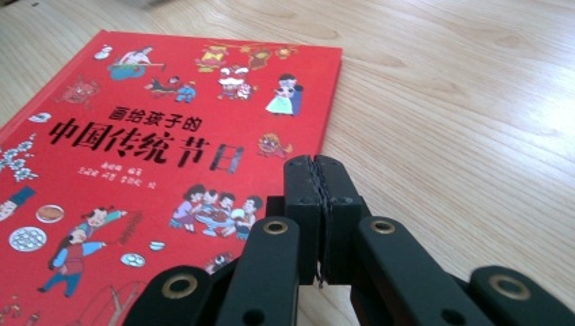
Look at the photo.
nearer item, the spot at (522, 218) vs the spot at (364, 230) - The spot at (364, 230)
measured depth of the spot at (549, 178) - 0.129 metres
the spot at (45, 49) depth - 0.226 metres
the spot at (29, 177) range from camera - 0.141 metres
viewer distance to the spot at (238, 110) - 0.154 metres
range to the spot at (189, 95) - 0.164 metres
